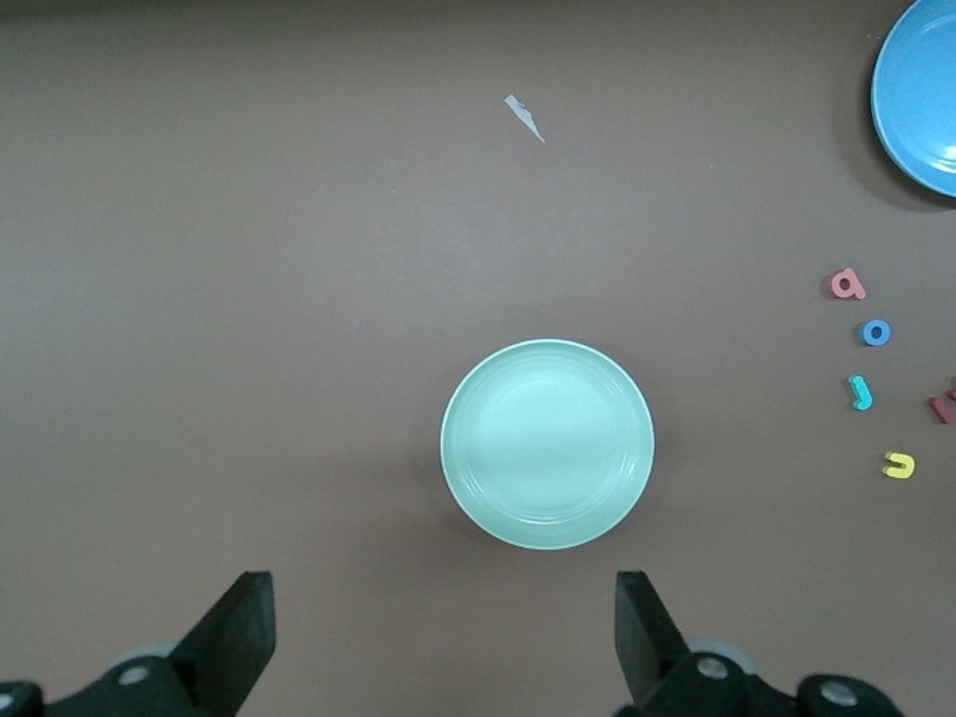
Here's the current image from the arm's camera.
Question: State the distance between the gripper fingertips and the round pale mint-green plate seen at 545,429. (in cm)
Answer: 39.7 cm.

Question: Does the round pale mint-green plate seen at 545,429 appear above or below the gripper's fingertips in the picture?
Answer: Above.

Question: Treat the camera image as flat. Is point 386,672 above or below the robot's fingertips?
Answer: Below.

